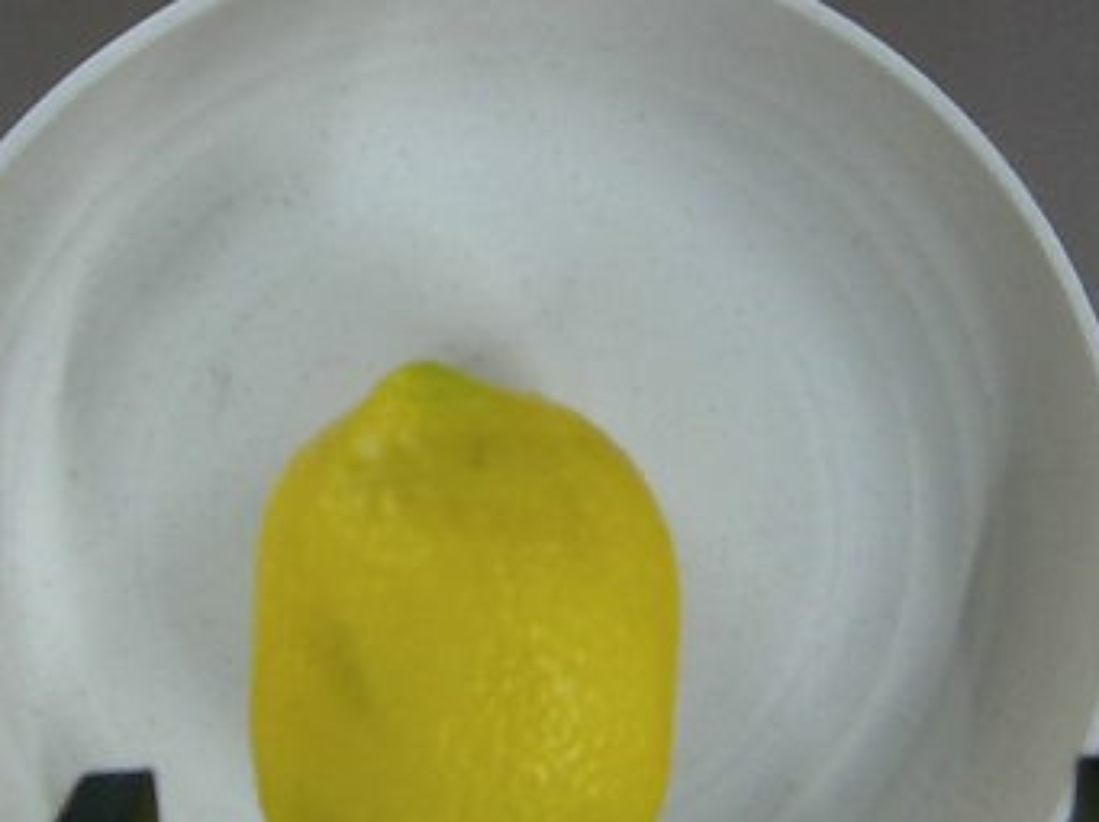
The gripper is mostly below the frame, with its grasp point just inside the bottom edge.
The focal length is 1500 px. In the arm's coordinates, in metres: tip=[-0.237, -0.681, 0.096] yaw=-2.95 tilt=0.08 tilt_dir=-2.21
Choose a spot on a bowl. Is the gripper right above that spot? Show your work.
Bowl: pixel (578, 162)
Spot straight below the gripper: (576, 698)
Gap right in the picture ≈ 0.007 m
Gap up in the picture ≈ 0.069 m
Picture right, in the arm's axes = (cos(yaw), sin(yaw)) = (cos(-2.95), sin(-2.95)) = (-0.982, -0.190)
Picture up, in the arm's axes = (-sin(yaw), cos(yaw)) = (0.190, -0.982)
Move = gap right * picture right + gap up * picture up = 0.007 * (-0.982, -0.190) + 0.069 * (0.190, -0.982) = (0.006, -0.069) m
Target = tip + move = (-0.237, -0.681) + (0.006, -0.069) = (-0.231, -0.750) m
Length of the move = sqrt(0.006^2 + (-0.069)^2) = 0.069 m
Lined up (within 0.02 m)? 0.069 >= 0.02, so no
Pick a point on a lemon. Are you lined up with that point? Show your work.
Lemon: pixel (465, 588)
Spot straight below the gripper: (576, 698)
Gap right in the picture ≈ -0.014 m
Gap up in the picture ≈ 0.015 m
Picture right, in the arm's axes = (cos(yaw), sin(yaw)) = (cos(-2.95), sin(-2.95)) = (-0.982, -0.190)
Picture up, in the arm's axes = (-sin(yaw), cos(yaw)) = (0.190, -0.982)
Move = gap right * picture right + gap up * picture up = -0.014 * (-0.982, -0.190) + 0.015 * (0.190, -0.982) = (0.017, -0.012) m
Target = tip + move = (-0.237, -0.681) + (0.017, -0.012) = (-0.220, -0.693) m
Length of the move = sqrt(0.017^2 + (-0.012)^2) = 0.021 m
Lined up (within 0.02 m)? 0.021 >= 0.02, so no
